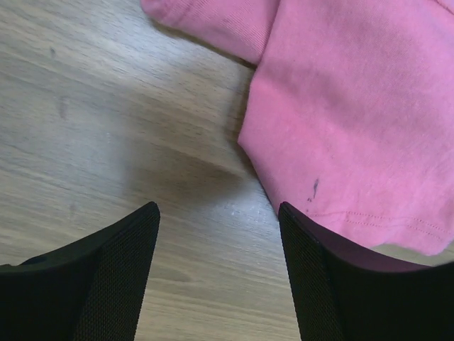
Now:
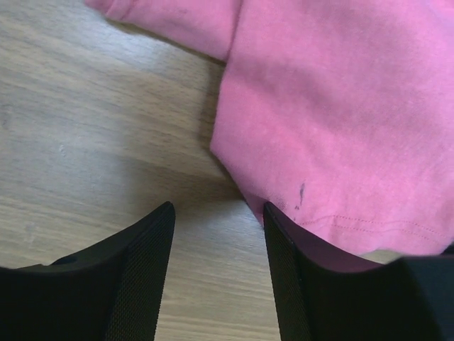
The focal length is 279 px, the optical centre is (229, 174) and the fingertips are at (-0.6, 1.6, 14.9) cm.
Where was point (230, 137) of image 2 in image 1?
[256, 132]
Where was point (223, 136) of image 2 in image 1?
[250, 131]
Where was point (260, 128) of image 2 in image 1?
[283, 125]
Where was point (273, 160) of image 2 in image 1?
[292, 155]
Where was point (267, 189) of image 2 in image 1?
[285, 181]
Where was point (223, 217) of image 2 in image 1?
[243, 205]
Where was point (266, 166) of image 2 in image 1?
[286, 160]
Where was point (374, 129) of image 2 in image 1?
[384, 129]
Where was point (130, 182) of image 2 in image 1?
[163, 170]
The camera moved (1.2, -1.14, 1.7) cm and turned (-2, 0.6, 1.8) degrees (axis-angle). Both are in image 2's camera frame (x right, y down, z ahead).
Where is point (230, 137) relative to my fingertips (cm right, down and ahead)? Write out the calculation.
In image 1: (256, 132)
Lens distortion: small
Corrected for the turn = (256, 132) rotated by (2, -0.6, -1.8) degrees = (252, 121)
Disparity in x = 252 - 230 = 22 px
Pixels from centre = 252 - 229 = 23 px
Depth = (focal length · move right - pixels from centre · move ahead) / disparity = (279 · 1.2 - 23 · 1.7) / 22 = (334.8 - 39.1) / 22 = 295.7 / 22 = 13.4 cm
Right of the camera = (x - centre x) · depth / focal length = (230 - 229) · 13.4 / 279 = 0.0 cm
Down from the camera = (y - centre y) · depth / focal length = (137 - 174) · 13.4 / 279 = -1.8 cm
Offset = (right, down, depth) - fingertips = (0.0, -1.8, 13.4) - (-0.6, 1.6, 14.9) = (0.6, -3.4, -1.5) cm
Would the fingertips close on that exact spot? no
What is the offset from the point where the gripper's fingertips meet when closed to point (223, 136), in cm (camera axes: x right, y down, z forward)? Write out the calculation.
In image 1: (250, 131)
Lens distortion: small
Corrected for the turn = (250, 131) rotated by (2, -0.6, -1.8) degrees = (246, 120)
Disparity in x = 246 - 223 = 23 px
Pixels from centre = 246 - 229 = 17 px
Depth = (focal length · move right - pixels from centre · move ahead) / disparity = (279 · 1.2 - 17 · 1.7) / 23 = (334.8 - 28.9) / 23 = 305.9 / 23 = 13.3 cm
Right of the camera = (x - centre x) · depth / focal length = (223 - 229) · 13.3 / 279 = -0.3 cm
Down from the camera = (y - centre y) · depth / focal length = (136 - 174) · 13.3 / 279 = -1.8 cm
Offset = (right, down, depth) - fingertips = (-0.3, -1.8, 13.3) - (-0.6, 1.6, 14.9) = (0.3, -3.4, -1.6) cm
Would the fingertips close on that exact spot? no
